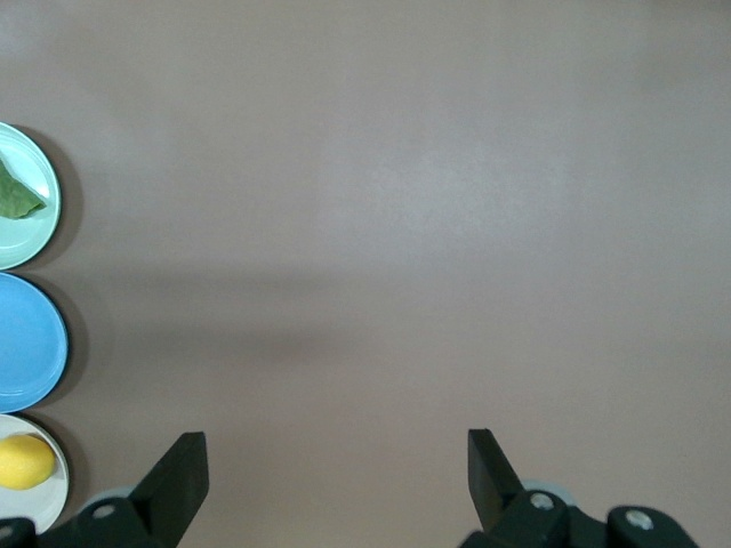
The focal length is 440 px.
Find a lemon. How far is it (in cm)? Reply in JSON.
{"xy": [23, 461], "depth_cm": 59.0}
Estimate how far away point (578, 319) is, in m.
0.61
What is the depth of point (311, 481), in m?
0.64
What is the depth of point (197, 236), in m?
0.60
